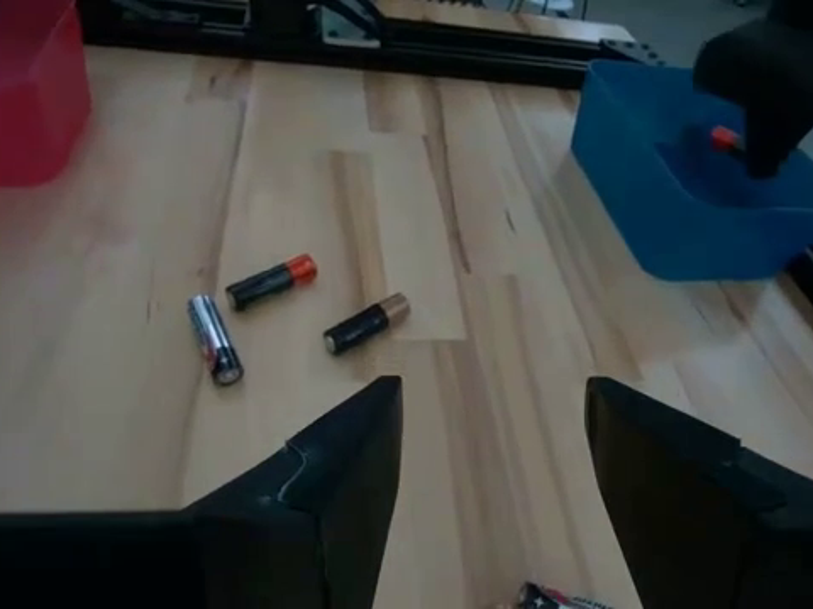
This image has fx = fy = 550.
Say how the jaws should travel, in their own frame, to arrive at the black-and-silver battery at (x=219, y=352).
11.4 centimeters left; 5.4 centimeters down; 13.5 centimeters forward
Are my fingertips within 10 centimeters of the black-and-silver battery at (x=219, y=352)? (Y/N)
N
